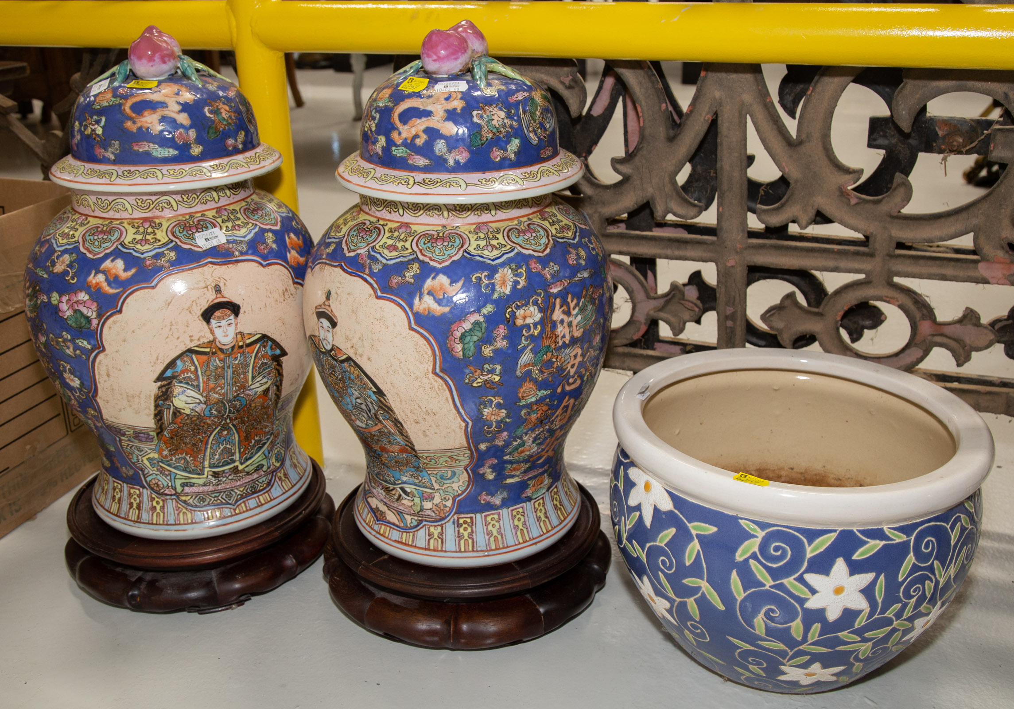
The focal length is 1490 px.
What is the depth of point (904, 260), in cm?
133.0
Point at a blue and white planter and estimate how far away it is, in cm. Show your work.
Position in the image: (793, 539)
Endpoints: (613, 523), (973, 554)
Size in the image = sqrt((973 - 613)^2 + (554 - 523)^2) = 361 px
Physical size: about 26.8 cm
Depth = focal length * physical size / size in the image = 1490 * 26.8 / 361 = 110.6 cm
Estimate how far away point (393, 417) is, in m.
1.21
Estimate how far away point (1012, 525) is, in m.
1.44
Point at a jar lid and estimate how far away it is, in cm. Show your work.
Position in the image: (458, 130)
Endpoints: (363, 130), (556, 130)
Size in the image = 556 - 363 = 193 px
Physical size: about 15.3 cm
Depth = focal length * physical size / size in the image = 1490 * 15.3 / 193 = 118.1 cm
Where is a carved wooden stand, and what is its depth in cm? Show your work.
Position in the image: (465, 590)
Endpoints: (332, 591), (604, 583)
Size in the image = sqrt((604 - 332)^2 + (591 - 583)^2) = 272 px
Physical size: about 23.3 cm
Depth = focal length * physical size / size in the image = 1490 * 23.3 / 272 = 127.6 cm
